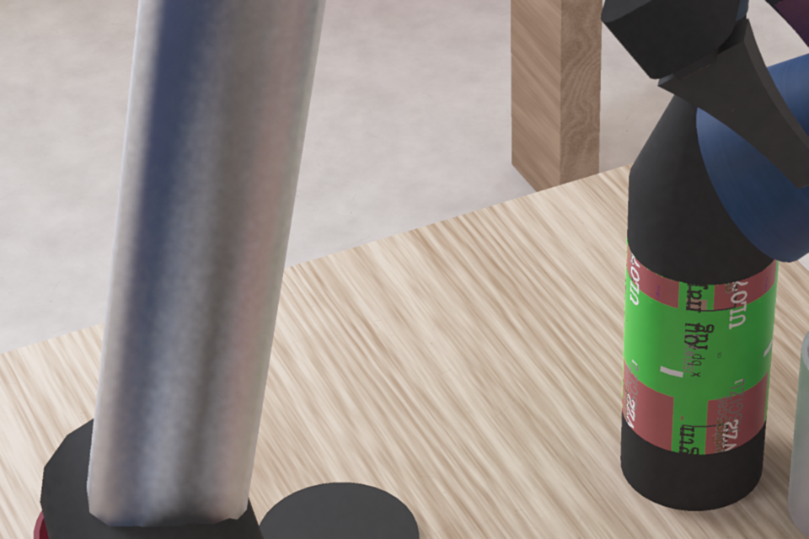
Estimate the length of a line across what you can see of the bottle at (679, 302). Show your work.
Physical span ≈ 7.5 cm
Edges: (624, 301), (775, 305)
Apparent span = √((775 - 624)² + (305 - 301)²) = 151 px
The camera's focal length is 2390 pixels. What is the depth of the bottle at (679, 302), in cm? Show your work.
Distance = focal length × physical span / apparent span = 2390 × 7.5 / 151 = 118.7 cm
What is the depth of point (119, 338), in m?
0.903
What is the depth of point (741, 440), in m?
1.229
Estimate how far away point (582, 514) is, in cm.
125.1
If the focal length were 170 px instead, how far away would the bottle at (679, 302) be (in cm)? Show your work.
Distance = focal length × physical span / apparent span = 170 × 7.5 / 151 = 8.4 cm
